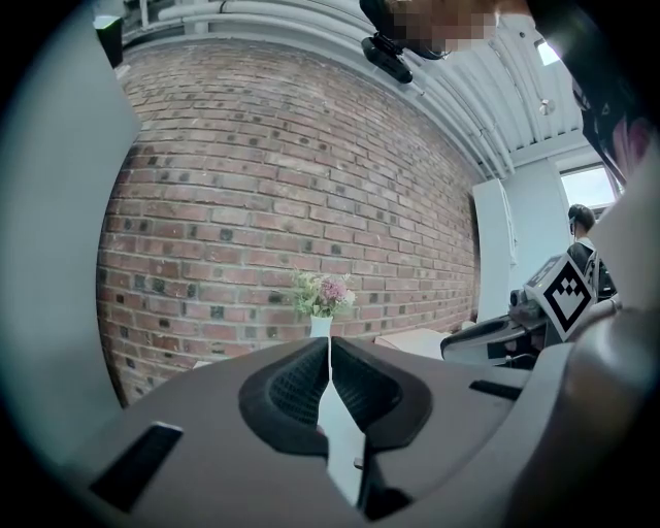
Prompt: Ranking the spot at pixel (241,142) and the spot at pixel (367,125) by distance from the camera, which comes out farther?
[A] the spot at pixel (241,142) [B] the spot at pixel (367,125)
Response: [B]

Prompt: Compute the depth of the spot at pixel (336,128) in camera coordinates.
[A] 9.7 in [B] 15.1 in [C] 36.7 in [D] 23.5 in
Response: [D]

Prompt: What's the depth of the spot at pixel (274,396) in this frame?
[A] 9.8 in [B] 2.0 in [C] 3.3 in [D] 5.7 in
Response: [B]

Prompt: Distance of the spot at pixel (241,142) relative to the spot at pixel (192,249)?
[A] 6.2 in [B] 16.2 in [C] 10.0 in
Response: [B]

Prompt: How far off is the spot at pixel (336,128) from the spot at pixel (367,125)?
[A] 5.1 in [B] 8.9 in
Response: [B]

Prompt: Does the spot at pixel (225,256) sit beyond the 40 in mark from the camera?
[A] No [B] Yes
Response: [A]

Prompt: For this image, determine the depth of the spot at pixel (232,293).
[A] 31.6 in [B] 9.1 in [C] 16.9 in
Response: [C]

